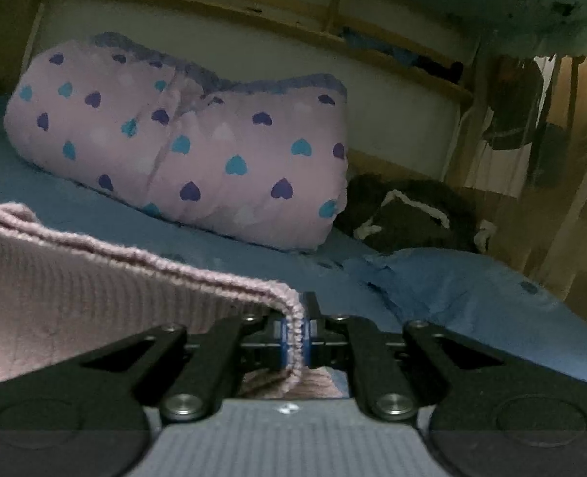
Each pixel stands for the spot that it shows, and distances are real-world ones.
Euclidean pixel (390,170)–pixel (150,44):
106 cm
pixel (261,141) depth (from camera):
71 cm
Euclidean pixel (261,141)–pixel (162,171):
21 cm
pixel (378,217) → pixel (444,130) length:
55 cm
pixel (444,130) depth:
133 cm
pixel (162,171) depth estimate:
69 cm
range to pixel (150,44):
116 cm
